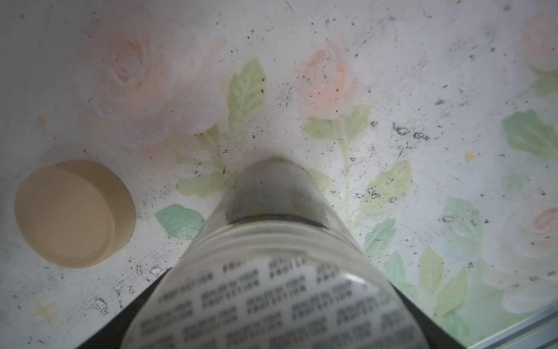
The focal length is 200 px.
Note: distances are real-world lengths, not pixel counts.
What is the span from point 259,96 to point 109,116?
12.1 centimetres

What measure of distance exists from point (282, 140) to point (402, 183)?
105 mm

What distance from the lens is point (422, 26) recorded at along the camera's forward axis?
140 mm

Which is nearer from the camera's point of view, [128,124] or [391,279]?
[128,124]

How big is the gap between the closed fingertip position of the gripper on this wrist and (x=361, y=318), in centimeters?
5.1

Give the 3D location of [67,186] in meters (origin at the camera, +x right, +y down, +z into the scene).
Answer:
(-0.158, 0.013, 0.150)

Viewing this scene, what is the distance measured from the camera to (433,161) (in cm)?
15.8

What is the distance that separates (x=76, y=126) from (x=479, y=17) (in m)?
0.314

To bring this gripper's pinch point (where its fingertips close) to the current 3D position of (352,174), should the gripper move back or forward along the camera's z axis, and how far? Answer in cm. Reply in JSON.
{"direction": "forward", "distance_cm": 6.6}

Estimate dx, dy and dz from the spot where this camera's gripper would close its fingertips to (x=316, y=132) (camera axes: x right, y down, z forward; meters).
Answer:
(0.035, -0.078, 0.060)

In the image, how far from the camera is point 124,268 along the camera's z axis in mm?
183

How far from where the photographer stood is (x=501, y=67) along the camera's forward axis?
14.4 cm

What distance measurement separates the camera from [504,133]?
153 millimetres

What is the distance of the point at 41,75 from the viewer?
0.497ft

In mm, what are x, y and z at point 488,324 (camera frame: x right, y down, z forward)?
(207, 140, 188)

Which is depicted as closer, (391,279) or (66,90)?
(66,90)

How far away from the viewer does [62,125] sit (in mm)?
159

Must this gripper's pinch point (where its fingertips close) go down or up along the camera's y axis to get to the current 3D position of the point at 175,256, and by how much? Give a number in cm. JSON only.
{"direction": "down", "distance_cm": 2.4}

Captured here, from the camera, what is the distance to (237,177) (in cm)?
16.3

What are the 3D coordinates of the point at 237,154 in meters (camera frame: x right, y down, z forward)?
(-0.029, -0.011, 0.160)

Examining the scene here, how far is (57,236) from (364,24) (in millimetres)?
284

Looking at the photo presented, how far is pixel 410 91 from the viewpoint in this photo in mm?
149

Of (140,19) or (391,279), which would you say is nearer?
(140,19)

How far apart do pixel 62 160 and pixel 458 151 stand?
0.326 m

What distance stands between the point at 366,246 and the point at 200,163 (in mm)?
159
